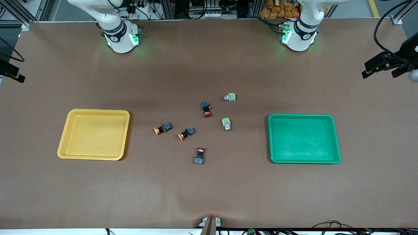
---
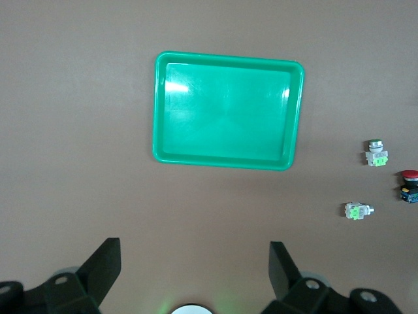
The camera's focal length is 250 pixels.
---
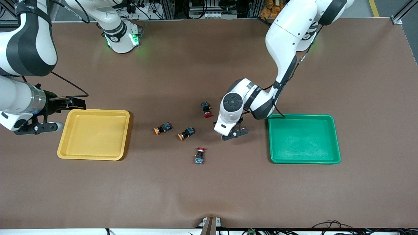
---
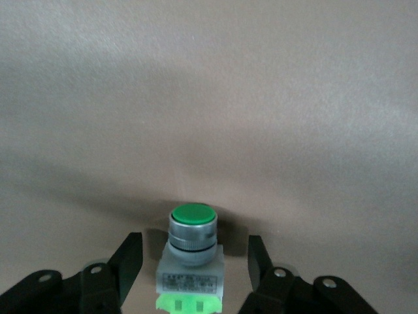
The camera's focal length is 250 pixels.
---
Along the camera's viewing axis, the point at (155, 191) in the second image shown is 0.64 m out.
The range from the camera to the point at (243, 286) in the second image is 0.70 m.
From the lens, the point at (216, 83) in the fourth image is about 0.14 m away.
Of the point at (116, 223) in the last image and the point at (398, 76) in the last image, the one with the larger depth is the point at (116, 223) in the last image.
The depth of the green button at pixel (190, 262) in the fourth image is 0.13 m.
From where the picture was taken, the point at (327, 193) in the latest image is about 0.15 m away.
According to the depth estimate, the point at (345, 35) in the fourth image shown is 0.13 m from the camera.
